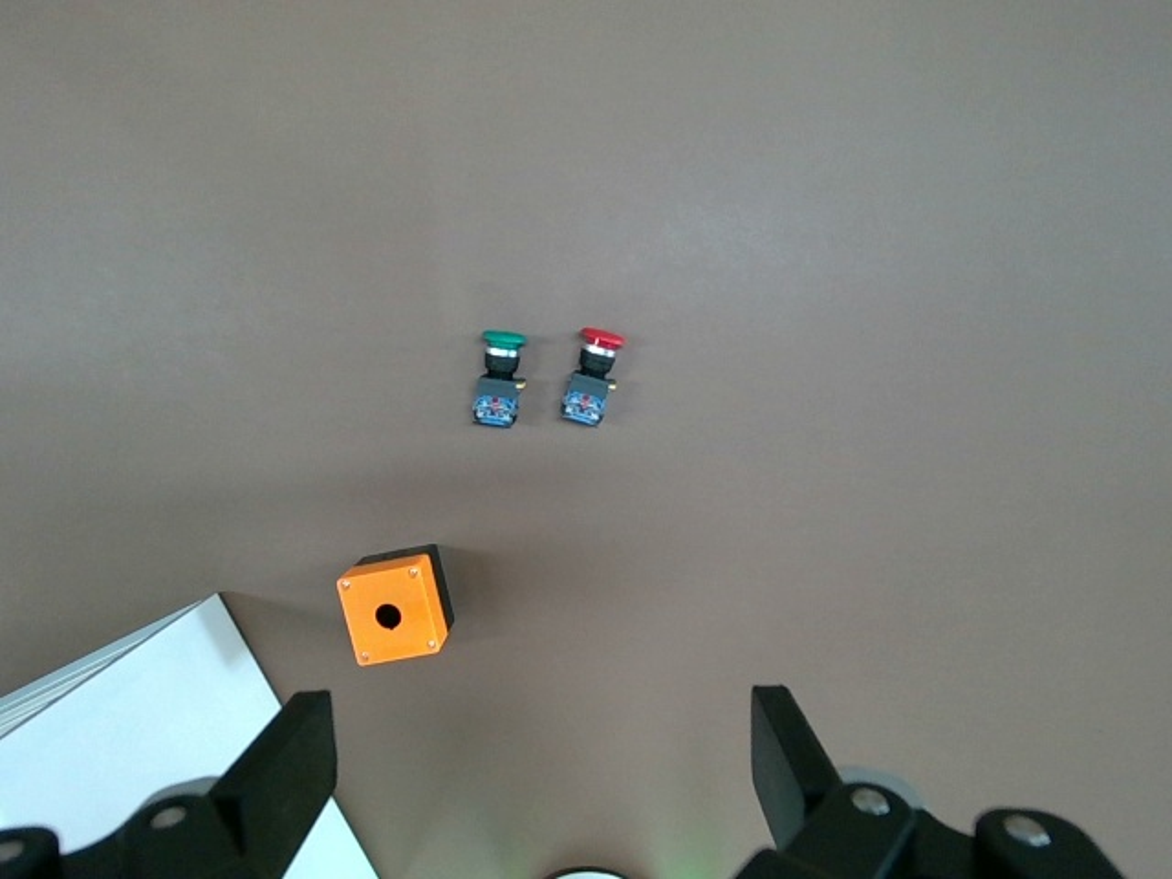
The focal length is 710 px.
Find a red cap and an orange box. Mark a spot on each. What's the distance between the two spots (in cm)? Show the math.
Red cap: at (608, 339), depth ≈ 58.6 cm
Orange box: at (396, 605), depth ≈ 58.4 cm
Offset in the image plane ≈ 28.0 cm
Depth offset = 58.6 − 58.4 = 0.2 cm
Distance = √(offset in the image plane² + depth offset²) = √(28.0² + 0.2²) = 28.0 cm
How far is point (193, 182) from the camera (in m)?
0.597
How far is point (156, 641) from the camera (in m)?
0.547
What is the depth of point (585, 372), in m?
0.599
